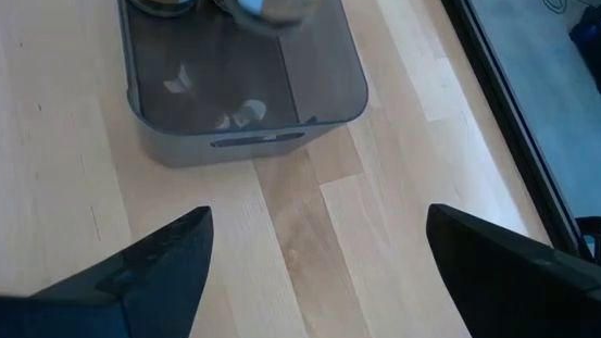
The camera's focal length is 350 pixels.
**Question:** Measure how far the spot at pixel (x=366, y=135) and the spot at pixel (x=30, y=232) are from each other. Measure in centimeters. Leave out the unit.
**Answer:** 25.4

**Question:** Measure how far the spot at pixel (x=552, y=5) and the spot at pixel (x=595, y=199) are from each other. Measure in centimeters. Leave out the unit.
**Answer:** 115.8

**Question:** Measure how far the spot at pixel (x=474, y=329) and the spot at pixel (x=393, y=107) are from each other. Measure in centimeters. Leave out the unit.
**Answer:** 27.6

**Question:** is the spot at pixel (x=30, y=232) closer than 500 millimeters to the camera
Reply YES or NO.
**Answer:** YES

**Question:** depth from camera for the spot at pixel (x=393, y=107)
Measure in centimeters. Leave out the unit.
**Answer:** 34.2

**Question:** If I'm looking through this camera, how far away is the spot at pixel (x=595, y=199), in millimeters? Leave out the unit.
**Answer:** 1721

